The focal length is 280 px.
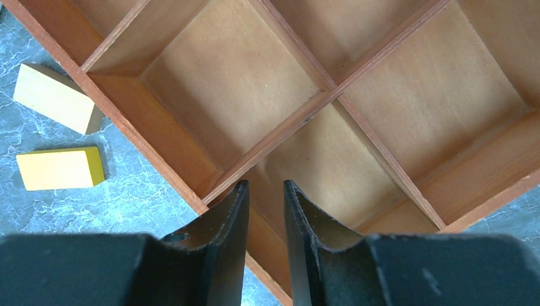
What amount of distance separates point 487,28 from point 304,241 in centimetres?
15.6

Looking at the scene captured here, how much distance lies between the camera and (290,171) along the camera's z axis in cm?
17.5

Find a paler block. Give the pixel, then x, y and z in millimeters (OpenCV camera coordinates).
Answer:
(57, 99), at (-130, -33, 168)

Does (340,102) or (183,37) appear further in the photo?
(183,37)

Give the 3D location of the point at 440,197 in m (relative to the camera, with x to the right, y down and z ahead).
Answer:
(0.094, 0.024, 0.149)

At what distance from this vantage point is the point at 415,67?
156 millimetres

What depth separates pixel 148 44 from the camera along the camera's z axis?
0.148m

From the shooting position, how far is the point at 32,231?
0.207 meters

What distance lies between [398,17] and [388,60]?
23mm

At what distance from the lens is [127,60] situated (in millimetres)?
146

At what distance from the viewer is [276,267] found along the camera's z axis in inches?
6.06

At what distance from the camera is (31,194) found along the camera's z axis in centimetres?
19.9

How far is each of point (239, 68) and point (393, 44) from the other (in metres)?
0.084

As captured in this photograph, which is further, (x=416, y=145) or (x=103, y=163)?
(x=103, y=163)

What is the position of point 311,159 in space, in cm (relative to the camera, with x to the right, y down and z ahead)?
(2.7, 0.4, 17.2)

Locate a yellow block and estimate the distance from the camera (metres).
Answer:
(61,167), 0.179 metres

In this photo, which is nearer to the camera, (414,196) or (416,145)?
(414,196)

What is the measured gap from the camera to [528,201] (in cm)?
16.8

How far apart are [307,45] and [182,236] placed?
0.417ft
